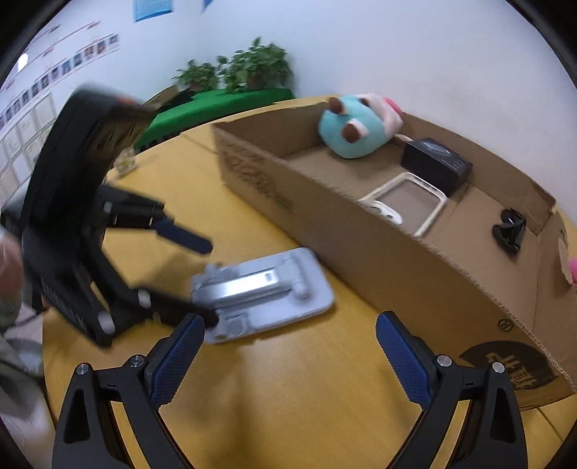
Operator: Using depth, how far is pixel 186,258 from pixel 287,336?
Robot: 13.1 centimetres
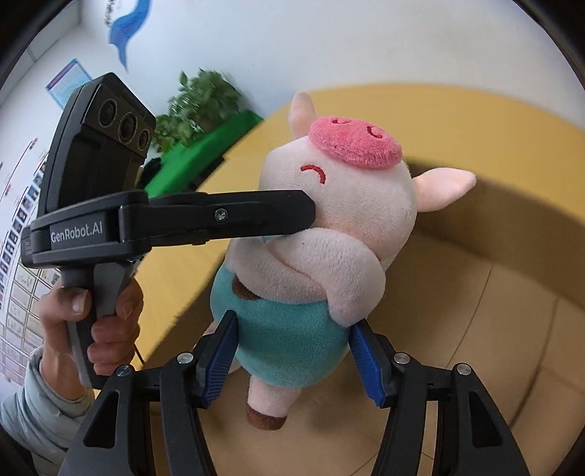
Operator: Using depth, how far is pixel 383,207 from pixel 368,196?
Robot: 0.9 centimetres
